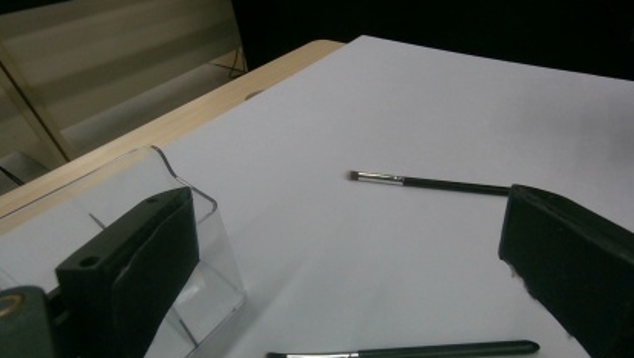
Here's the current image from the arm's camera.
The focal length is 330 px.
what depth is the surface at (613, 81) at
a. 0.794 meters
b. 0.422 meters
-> b
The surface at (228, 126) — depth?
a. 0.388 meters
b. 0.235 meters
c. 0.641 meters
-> a
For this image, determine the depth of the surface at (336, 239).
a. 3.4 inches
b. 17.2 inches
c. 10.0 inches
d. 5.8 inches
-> c
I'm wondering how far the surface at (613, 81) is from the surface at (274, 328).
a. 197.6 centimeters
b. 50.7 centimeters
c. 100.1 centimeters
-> b
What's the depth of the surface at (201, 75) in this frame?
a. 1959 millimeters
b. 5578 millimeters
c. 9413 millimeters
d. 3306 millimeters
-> a
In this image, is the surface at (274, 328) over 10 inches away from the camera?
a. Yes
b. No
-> b
